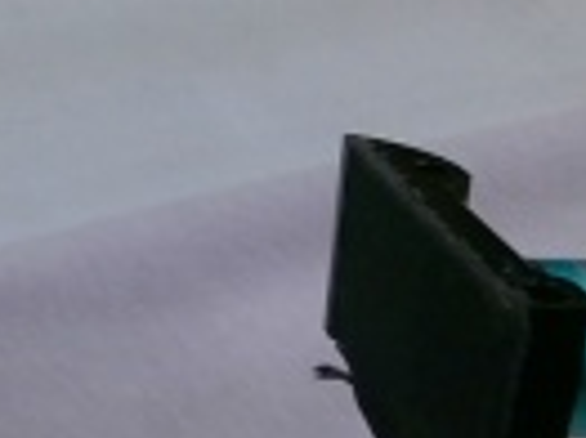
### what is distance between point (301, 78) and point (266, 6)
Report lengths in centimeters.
2.8 centimeters

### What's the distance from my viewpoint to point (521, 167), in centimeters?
27.3 centimeters

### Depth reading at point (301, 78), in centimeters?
25.9 centimeters

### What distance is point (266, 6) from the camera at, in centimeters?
27.4 centimeters

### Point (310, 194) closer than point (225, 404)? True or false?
false

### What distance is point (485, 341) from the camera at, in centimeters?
8.2 centimeters

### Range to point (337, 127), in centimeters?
25.4 centimeters

